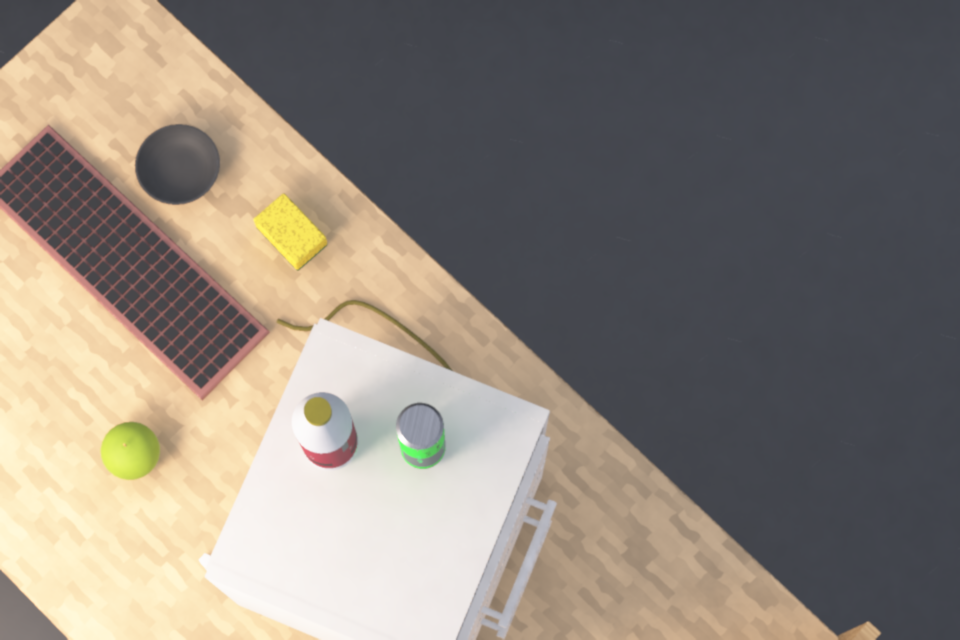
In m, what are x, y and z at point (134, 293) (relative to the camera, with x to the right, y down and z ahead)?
(-0.470, -0.036, 2.580)

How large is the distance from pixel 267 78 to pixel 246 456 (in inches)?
49.55

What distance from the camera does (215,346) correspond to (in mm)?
2565

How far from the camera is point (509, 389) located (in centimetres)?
256.5

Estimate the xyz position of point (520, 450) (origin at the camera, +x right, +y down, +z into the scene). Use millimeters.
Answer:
(47, 153, 2218)

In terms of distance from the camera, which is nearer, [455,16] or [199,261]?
[199,261]

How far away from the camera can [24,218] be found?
2.606 meters

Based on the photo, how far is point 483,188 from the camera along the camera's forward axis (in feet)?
11.698

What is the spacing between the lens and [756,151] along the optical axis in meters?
3.585

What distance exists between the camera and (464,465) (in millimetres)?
2214

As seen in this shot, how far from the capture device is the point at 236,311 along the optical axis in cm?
257.4

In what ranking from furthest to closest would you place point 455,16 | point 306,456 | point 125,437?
point 455,16
point 125,437
point 306,456

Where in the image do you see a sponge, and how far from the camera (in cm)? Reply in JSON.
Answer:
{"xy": [290, 231], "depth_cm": 257.9}

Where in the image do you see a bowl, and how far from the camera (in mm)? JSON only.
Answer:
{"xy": [177, 164], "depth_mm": 2639}

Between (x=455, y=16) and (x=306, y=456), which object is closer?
(x=306, y=456)

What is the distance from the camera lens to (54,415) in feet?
8.383

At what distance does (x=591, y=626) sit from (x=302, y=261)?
626 millimetres

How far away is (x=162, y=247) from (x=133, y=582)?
456 mm

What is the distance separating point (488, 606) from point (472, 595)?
27.7cm
